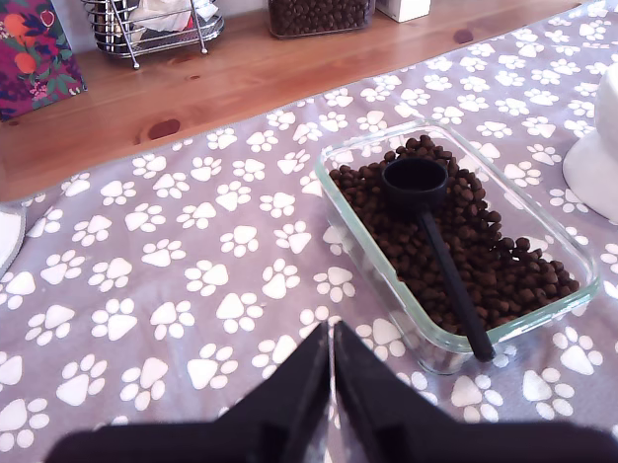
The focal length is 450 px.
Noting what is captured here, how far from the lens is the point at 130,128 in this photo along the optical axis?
1.570ft

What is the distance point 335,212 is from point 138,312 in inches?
6.28

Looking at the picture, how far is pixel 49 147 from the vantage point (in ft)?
1.508

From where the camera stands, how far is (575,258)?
275 mm

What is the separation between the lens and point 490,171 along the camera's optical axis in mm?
327

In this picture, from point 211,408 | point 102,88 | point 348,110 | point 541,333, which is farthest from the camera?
point 102,88

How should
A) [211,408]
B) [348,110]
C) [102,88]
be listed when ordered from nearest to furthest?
1. [211,408]
2. [348,110]
3. [102,88]

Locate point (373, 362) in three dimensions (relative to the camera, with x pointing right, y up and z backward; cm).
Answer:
(1.5, -3.0, -10.2)

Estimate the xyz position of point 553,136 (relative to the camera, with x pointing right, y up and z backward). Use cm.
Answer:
(24.5, 9.5, -44.7)

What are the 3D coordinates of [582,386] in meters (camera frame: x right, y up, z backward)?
(0.171, -0.097, -0.276)

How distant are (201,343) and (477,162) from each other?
239mm

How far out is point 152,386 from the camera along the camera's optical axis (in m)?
0.285

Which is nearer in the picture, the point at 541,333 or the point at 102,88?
the point at 541,333

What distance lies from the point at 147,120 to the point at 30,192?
0.138 metres

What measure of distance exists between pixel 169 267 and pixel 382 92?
0.308 m

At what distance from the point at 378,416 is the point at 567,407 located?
24.8 centimetres

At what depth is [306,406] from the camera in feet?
0.290

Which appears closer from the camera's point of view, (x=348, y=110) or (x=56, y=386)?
(x=56, y=386)

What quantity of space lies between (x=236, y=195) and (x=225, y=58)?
0.856 feet

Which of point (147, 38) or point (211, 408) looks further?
point (147, 38)

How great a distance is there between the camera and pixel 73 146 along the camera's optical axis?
0.460 metres

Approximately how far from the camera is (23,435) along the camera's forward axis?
26.8 centimetres

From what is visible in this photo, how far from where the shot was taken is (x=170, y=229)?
37.5 cm
